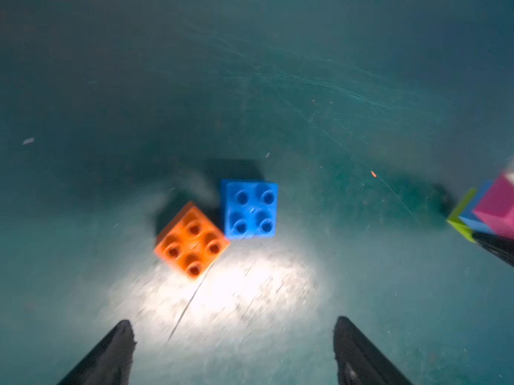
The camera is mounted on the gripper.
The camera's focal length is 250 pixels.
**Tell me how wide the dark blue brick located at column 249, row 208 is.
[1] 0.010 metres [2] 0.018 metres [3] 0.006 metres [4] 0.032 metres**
4

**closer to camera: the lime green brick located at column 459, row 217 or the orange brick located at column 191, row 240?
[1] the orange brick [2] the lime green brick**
1

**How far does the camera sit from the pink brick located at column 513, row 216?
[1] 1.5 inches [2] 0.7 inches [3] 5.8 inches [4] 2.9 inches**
3

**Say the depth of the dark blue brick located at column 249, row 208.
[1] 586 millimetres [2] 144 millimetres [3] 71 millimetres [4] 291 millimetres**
2

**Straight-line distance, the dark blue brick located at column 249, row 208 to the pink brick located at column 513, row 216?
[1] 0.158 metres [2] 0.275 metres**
1

